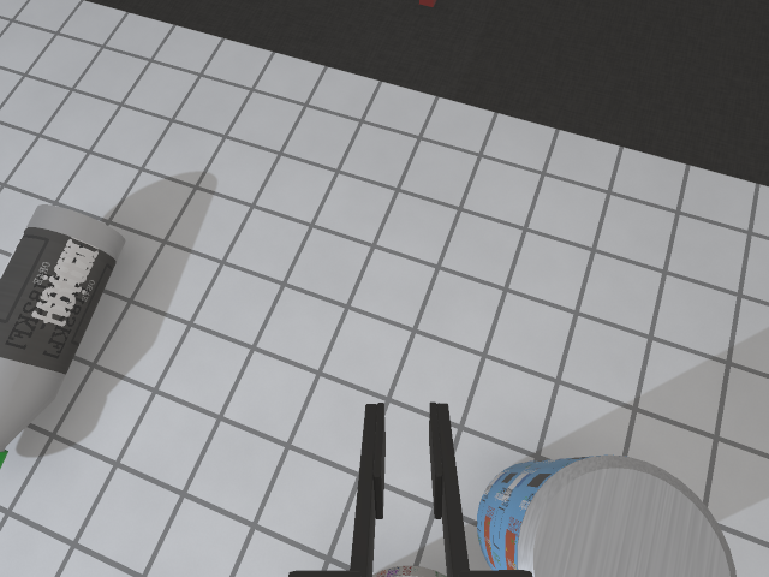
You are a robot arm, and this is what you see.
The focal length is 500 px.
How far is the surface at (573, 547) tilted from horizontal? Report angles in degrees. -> 0
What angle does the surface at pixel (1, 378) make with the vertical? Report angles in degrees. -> 56
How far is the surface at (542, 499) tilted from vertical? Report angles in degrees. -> 45
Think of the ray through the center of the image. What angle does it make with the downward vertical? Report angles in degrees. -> 20
